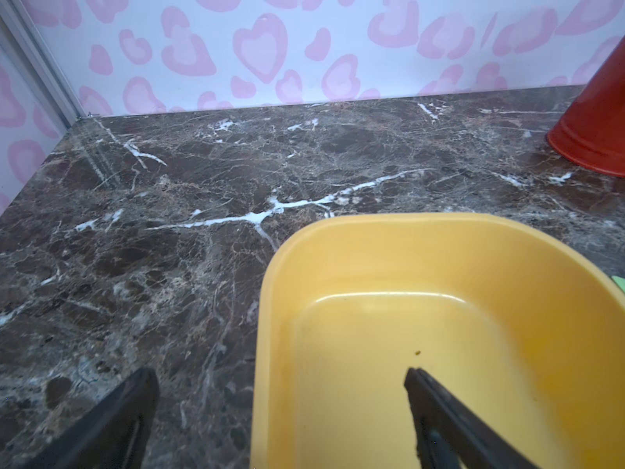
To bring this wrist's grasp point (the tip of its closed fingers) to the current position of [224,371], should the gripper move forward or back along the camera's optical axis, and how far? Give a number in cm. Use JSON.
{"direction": "forward", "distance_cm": 6.5}

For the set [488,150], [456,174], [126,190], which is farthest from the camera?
[488,150]

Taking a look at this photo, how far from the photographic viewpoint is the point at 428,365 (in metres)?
0.175

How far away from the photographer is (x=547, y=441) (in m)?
0.159

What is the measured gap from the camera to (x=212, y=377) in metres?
0.157

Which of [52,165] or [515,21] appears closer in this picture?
[52,165]

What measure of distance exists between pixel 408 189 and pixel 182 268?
8.63 inches

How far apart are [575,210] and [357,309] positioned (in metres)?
0.224

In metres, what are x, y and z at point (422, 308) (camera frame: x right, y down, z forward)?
(0.076, 0.049, 0.199)

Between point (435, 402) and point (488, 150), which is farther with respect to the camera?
point (488, 150)

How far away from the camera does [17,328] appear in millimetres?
161

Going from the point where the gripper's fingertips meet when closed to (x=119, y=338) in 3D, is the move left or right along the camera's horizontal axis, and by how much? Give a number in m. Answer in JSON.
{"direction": "left", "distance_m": 0.120}

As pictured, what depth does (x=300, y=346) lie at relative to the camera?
17.4cm

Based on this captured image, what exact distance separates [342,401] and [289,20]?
390 mm

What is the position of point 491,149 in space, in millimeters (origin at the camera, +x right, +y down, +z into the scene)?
(194, -88, 318)

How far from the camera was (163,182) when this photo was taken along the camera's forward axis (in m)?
0.260

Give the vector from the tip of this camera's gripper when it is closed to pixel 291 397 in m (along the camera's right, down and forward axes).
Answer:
(-0.001, 0.040, 0.060)

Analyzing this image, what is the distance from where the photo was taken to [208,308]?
183 millimetres

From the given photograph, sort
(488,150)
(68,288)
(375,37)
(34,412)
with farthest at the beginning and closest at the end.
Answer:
(375,37) > (488,150) > (68,288) > (34,412)

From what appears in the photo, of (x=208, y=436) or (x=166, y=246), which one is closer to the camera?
(x=208, y=436)

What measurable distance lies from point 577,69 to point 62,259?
0.672 m

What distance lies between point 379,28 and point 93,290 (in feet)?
1.393

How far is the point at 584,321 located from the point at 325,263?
0.135 metres

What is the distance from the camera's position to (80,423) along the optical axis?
2.41 inches

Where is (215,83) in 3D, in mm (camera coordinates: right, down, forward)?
(-141, -202, 361)

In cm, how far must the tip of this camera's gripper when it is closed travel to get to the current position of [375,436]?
8.8

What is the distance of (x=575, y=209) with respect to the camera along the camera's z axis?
0.873ft
